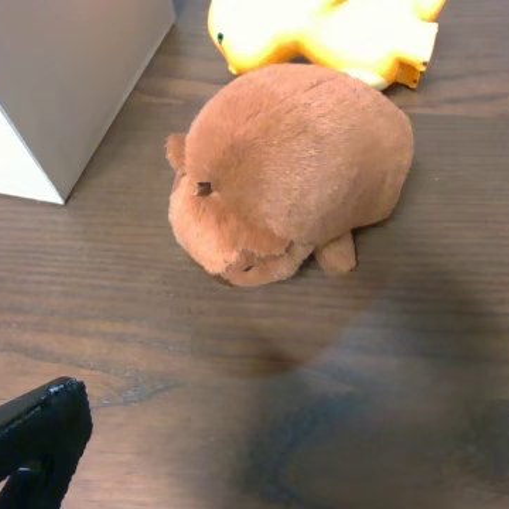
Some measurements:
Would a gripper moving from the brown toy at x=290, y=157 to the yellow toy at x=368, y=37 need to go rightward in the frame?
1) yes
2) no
1
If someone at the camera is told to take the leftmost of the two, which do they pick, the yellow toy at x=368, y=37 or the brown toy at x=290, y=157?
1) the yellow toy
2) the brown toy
2
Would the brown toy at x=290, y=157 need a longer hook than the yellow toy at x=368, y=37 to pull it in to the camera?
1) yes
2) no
2
